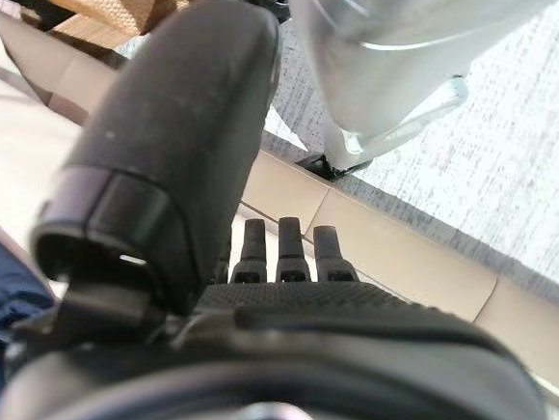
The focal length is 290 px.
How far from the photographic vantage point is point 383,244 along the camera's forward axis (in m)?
0.374

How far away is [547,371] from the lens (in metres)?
0.413

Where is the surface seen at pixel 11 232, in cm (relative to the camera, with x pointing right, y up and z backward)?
(-26.8, -2.2, -26.6)

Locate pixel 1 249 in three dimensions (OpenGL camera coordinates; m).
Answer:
(-0.248, -0.035, -0.237)

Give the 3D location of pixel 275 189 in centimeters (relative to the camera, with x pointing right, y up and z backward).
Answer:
(-0.6, 2.7, -38.9)

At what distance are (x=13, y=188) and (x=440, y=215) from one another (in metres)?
0.649

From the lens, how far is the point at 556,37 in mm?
514

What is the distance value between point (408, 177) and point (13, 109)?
2.116 feet

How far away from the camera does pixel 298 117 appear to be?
615mm

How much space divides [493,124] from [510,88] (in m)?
0.062

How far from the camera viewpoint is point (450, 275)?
0.369 metres

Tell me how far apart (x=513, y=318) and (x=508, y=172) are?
0.276 m

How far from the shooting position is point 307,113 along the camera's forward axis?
24.05 inches

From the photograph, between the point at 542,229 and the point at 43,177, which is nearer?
the point at 43,177

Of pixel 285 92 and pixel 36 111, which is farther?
pixel 285 92

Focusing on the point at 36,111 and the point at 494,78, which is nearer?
the point at 36,111

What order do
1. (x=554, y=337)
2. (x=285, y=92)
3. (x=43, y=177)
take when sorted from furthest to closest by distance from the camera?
(x=285, y=92)
(x=554, y=337)
(x=43, y=177)

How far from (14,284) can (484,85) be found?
705 millimetres

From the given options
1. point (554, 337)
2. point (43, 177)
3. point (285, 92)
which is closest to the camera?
point (43, 177)

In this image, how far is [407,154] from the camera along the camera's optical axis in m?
0.564

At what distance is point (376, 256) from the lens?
1.228 ft

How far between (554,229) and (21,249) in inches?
30.76

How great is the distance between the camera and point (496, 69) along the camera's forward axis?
0.531 meters
